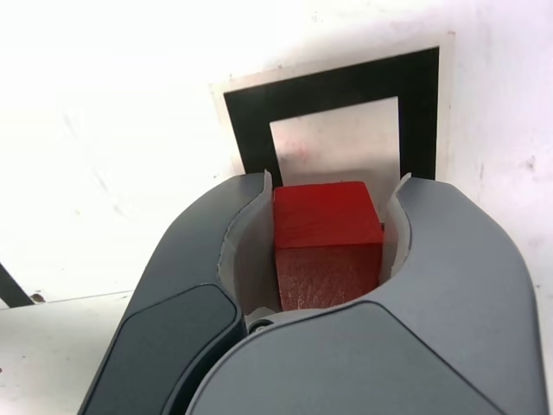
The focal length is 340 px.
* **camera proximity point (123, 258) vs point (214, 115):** Point (214, 115)
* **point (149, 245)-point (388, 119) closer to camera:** Point (388, 119)
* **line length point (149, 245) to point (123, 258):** 2.1 centimetres
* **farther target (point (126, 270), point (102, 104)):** Point (126, 270)
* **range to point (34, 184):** 18.3 centimetres
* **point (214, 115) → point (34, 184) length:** 10.9 centimetres
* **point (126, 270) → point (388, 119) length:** 17.8 centimetres
